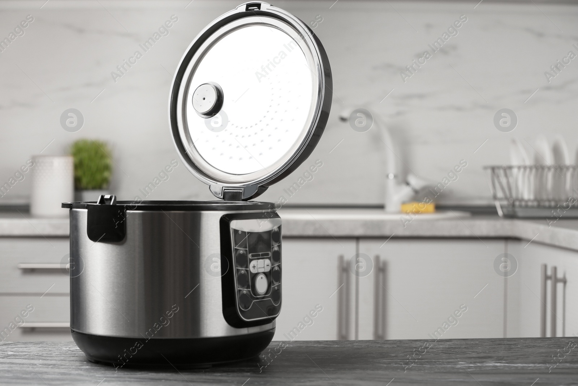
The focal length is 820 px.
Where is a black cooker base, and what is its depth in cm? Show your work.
Location: (171, 350)
Endpoints: (82, 351), (268, 344)
Size in the image = √((268 − 82)² + (351 − 344)²) = 186 px
Real size ≈ 21.4 cm
Depth = focal length × real size / size in the image = 820 × 21.4 / 186 = 94.3 cm
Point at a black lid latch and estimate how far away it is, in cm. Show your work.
Location: (106, 220)
Endpoints: (106, 194), (107, 242)
Size in the image = √((107 − 106)² + (242 − 194)²) = 48 px
Real size ≈ 5.4 cm
Depth = focal length × real size / size in the image = 820 × 5.4 / 48 = 92.2 cm
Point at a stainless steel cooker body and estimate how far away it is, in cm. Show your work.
Location: (175, 279)
Endpoints: (70, 284), (280, 276)
Size in the image = √((280 − 70)² + (284 − 276)²) = 210 px
Real size ≈ 24.0 cm
Depth = focal length × real size / size in the image = 820 × 24.0 / 210 = 93.7 cm
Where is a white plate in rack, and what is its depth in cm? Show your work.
Location: (559, 170)
Endpoints: (559, 135), (561, 199)
Size in the image = √((561 − 559)² + (199 − 135)²) = 64 px
Real size ≈ 23.2 cm
Depth = focal length × real size / size in the image = 820 × 23.2 / 64 = 297.2 cm
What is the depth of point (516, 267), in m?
2.578
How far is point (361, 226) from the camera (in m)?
2.551
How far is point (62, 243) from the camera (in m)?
2.572
